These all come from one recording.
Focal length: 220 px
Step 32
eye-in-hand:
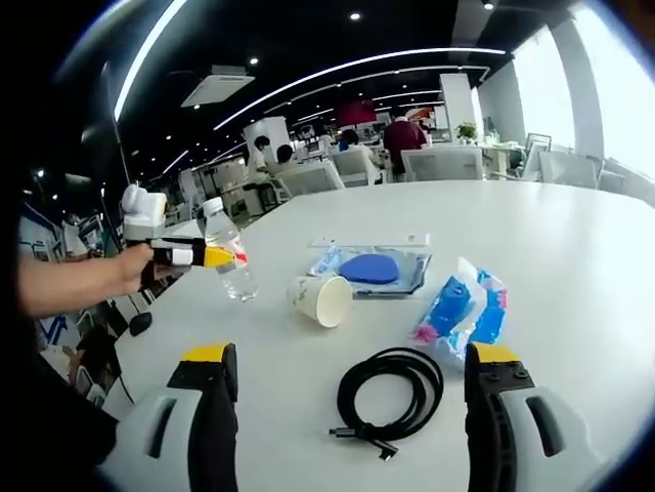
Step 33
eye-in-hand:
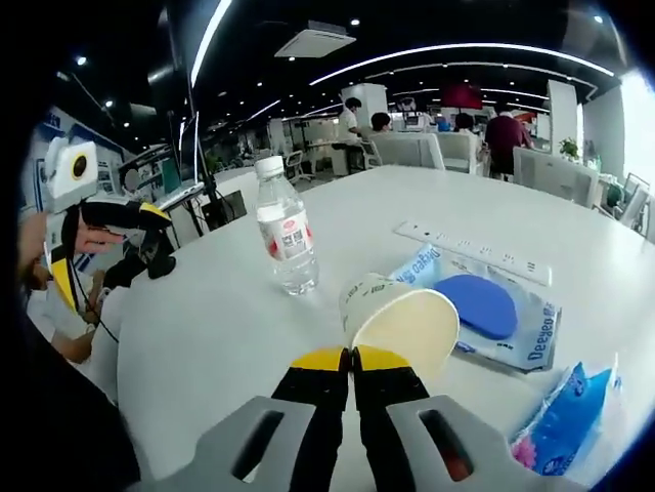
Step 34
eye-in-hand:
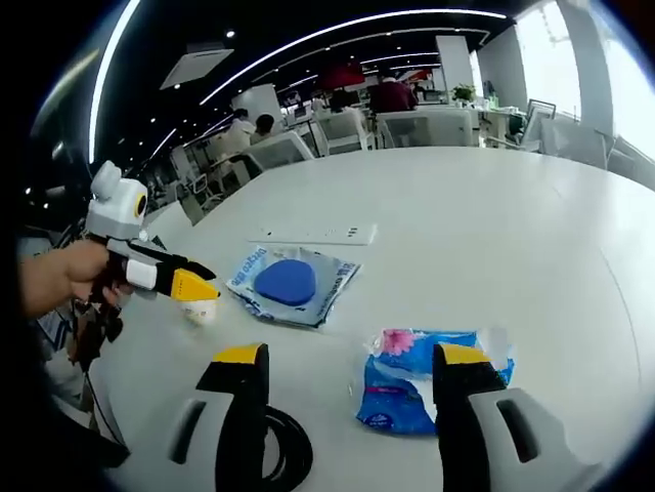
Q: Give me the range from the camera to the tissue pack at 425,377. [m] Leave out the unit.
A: 0.15
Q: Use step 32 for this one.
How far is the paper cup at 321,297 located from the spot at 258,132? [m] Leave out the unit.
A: 5.81
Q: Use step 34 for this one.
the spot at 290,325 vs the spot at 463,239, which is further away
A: spot at 463,239
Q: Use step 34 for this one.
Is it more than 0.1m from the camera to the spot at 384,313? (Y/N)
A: Y.
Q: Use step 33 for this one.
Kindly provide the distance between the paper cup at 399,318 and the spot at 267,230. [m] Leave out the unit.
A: 0.18
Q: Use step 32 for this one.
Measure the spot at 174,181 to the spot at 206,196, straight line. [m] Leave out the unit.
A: 1.25
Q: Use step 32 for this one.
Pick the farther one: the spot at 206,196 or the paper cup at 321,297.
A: spot at 206,196
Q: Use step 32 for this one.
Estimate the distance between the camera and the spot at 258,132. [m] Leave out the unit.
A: 4.68
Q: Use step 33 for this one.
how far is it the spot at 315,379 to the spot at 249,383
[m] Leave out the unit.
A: 0.16
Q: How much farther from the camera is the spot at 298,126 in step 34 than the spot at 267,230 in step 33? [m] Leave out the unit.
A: 2.90
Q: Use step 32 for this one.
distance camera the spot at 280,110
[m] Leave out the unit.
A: 4.89
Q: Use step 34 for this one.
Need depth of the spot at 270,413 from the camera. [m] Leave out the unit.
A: 0.17
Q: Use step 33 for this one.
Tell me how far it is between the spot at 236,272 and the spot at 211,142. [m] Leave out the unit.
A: 6.17
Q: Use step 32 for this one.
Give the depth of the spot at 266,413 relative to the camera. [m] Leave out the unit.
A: 0.19
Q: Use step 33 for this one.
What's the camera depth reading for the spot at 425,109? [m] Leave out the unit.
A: 2.92
